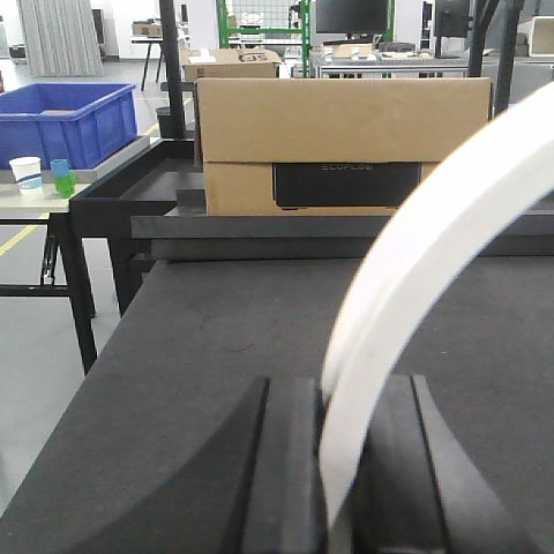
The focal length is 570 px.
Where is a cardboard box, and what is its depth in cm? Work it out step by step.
Location: (347, 155)
Opposite edges: (345, 80), (345, 214)
Size in the image = 214 − 80 = 134 px
Physical size ≈ 20.6 cm
Distance = focal length × physical size ÷ size in the image = 570 × 20.6 ÷ 134 = 87.6 cm
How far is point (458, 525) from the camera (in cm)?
6.8
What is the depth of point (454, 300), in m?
0.834
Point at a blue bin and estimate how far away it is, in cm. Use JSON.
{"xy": [79, 121], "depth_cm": 132.7}
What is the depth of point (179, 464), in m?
0.527
